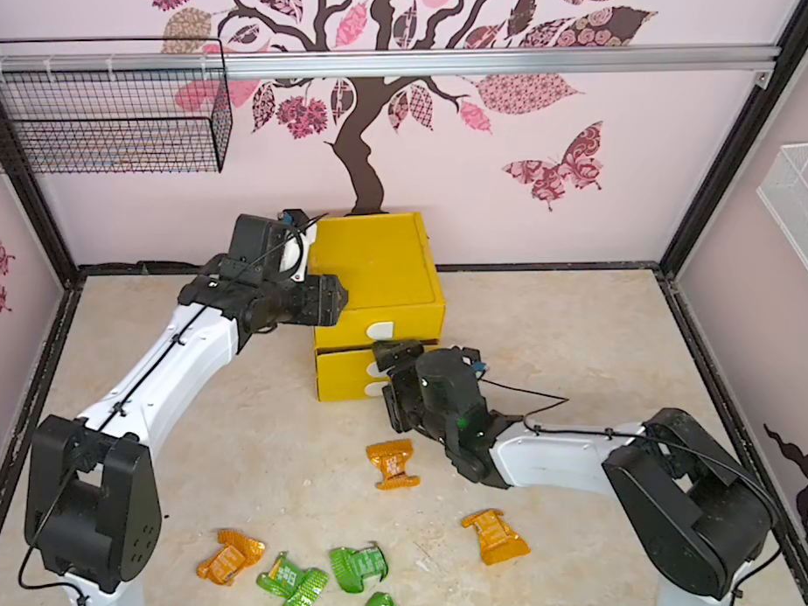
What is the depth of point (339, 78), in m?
1.004
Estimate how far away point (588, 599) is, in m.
0.846
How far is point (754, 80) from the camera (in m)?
0.983
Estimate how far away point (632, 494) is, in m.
0.512
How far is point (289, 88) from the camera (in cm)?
101.5
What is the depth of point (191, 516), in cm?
92.1
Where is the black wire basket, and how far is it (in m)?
(24, 107), 1.070 m
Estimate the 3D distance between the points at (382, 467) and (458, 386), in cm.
28.5
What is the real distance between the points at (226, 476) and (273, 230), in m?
0.430
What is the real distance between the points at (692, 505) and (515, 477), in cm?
20.4
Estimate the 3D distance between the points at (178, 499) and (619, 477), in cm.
64.3
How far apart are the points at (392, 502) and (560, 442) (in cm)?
37.5
